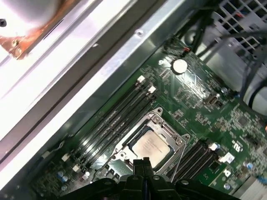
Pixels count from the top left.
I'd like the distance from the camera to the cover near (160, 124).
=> 23.6 cm
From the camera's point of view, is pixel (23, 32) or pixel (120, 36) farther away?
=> pixel (23, 32)
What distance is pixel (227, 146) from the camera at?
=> 24.0 cm
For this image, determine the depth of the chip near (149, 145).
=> 23.0 cm
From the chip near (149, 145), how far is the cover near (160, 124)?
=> 3.4 cm
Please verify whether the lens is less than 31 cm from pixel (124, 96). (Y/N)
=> Y
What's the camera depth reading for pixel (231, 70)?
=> 25.5 cm
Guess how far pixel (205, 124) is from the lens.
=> 24.0 cm
